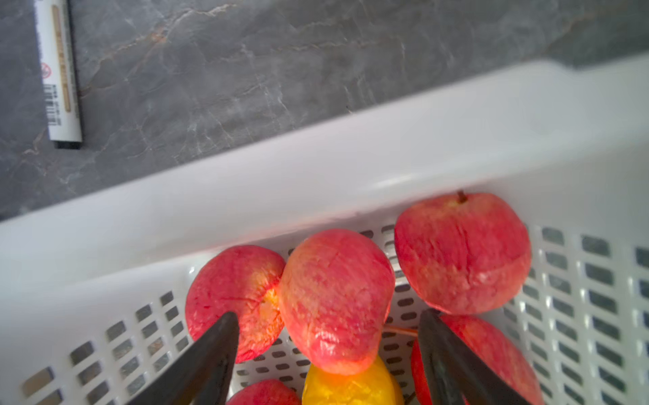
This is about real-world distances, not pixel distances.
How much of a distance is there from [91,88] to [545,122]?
9.36 inches

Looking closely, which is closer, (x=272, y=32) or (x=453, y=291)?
(x=453, y=291)

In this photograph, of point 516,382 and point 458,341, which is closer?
point 458,341

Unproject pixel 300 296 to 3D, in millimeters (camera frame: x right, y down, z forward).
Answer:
(-12, 41, 97)

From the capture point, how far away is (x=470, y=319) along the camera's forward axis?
0.125 meters

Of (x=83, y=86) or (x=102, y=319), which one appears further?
(x=83, y=86)

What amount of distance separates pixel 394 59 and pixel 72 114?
0.699 ft

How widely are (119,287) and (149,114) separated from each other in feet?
0.340

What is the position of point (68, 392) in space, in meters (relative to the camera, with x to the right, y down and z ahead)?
(-0.117, 0.083, 0.102)

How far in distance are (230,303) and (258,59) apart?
0.132 metres

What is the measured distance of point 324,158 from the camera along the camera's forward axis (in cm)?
4.3

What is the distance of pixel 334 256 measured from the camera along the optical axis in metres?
0.101

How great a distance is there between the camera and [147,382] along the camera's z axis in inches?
5.08

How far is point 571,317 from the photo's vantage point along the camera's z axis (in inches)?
3.80

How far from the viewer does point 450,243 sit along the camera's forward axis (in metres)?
0.089

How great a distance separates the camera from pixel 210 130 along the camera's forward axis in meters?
0.152

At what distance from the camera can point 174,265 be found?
0.483 ft
